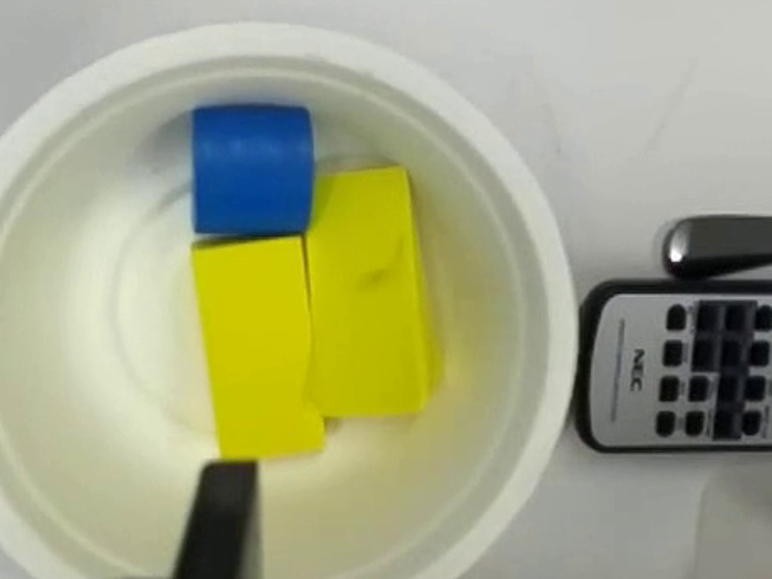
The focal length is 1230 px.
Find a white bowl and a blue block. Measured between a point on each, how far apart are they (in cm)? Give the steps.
White bowl: pixel (66, 344), depth ≈ 32.8 cm
Blue block: pixel (252, 140), depth ≈ 30.6 cm
Offset in the image plane ≈ 7.2 cm
Depth offset = 32.8 − 30.6 = 2.2 cm
Distance = √(offset in the image plane² + depth offset²) = √(7.2² + 2.2²) = 7.5 cm
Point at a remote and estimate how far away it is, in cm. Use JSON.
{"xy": [759, 366], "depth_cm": 34.9}
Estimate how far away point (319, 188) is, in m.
0.322
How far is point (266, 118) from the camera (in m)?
0.308
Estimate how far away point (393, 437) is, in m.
0.342
